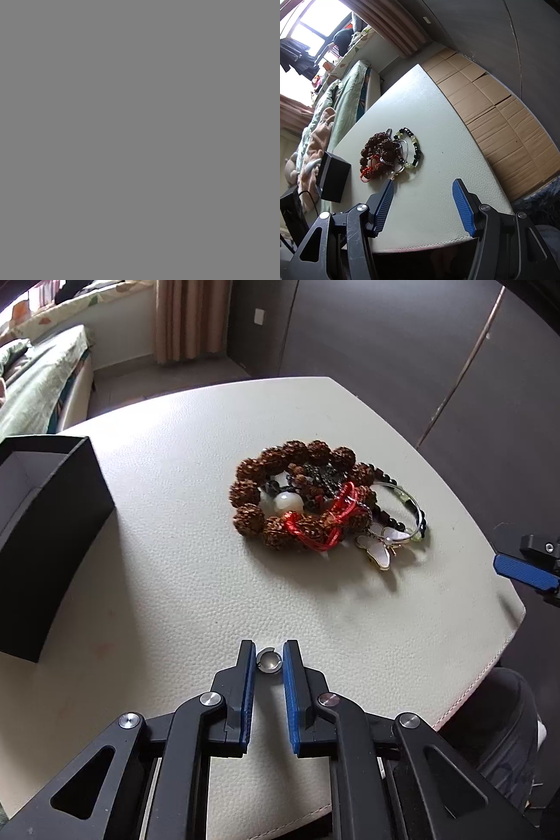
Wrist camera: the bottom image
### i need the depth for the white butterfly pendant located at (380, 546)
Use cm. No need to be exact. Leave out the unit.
16

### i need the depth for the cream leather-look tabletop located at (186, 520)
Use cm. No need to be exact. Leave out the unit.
15

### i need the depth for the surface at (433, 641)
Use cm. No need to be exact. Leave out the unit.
14

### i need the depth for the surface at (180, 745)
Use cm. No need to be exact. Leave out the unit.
5

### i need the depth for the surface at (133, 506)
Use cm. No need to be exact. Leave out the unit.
15

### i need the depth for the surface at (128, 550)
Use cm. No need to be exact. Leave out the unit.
14

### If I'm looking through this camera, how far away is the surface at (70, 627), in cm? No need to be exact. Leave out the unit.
11

